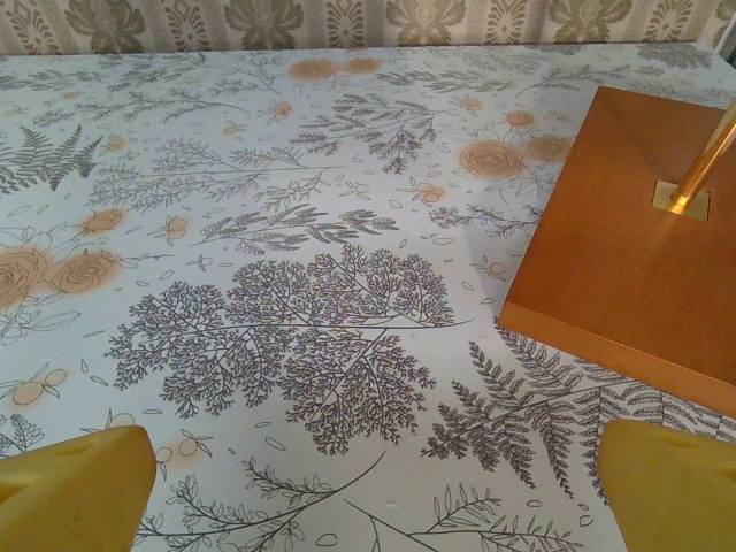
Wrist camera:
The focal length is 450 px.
Straight-line distance, the surface at 90,104 to the surface at 599,282: 37.8 cm.
The actual distance between the surface at 474,222 and the surface at 713,174 is close to 13.2 cm.
Checking the surface at 474,222 against the surface at 90,104, the one with less depth is the surface at 474,222.
The image puts the surface at 469,175 at a depth of 27.5 cm.
The surface at 713,174 lies at roughly 24.1 cm from the camera.
Out of the surface at 599,282 and the surface at 176,235, the one further from the camera is the surface at 176,235.
The depth at the surface at 527,238 is 23.8 cm.
